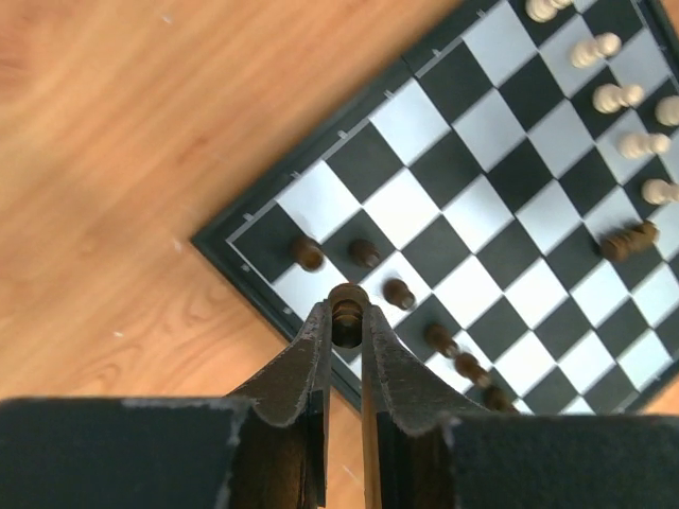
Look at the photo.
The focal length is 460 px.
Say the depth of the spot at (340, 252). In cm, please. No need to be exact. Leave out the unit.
27

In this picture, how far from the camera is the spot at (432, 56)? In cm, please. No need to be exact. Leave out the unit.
26

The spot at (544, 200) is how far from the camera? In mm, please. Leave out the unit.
293

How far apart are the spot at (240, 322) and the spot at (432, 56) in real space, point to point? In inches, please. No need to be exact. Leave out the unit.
8

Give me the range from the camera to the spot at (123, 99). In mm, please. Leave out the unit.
256

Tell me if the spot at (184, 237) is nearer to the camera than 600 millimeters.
Yes.

